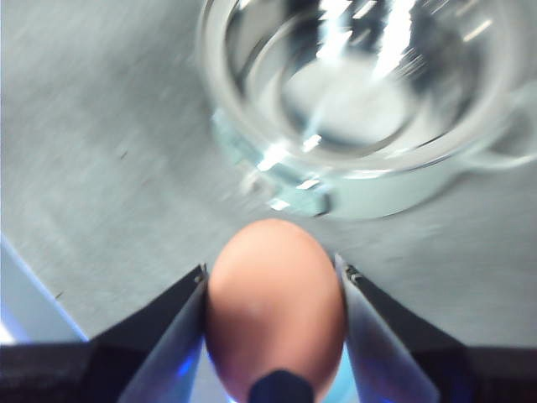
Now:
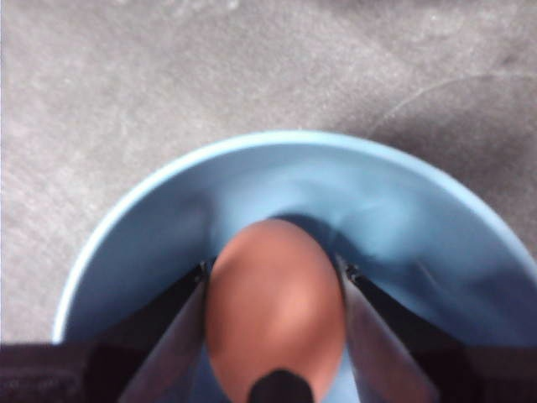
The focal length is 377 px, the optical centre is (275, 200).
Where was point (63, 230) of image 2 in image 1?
hidden
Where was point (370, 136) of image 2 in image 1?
hidden
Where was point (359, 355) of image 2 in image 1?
on the gripper
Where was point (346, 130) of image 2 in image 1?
hidden
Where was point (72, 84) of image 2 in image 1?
[197, 229]
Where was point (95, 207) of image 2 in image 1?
hidden
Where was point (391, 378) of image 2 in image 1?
on the gripper
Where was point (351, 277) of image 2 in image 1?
on the gripper
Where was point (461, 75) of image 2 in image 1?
[354, 246]
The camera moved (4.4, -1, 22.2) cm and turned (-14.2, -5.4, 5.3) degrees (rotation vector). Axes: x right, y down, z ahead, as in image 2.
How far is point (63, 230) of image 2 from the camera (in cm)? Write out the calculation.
Match in image 1: hidden, so can't triangulate
Estimated depth ≈ 16.6 cm
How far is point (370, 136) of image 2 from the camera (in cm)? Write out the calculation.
Match in image 1: hidden, so can't triangulate
Estimated depth ≈ 14.1 cm
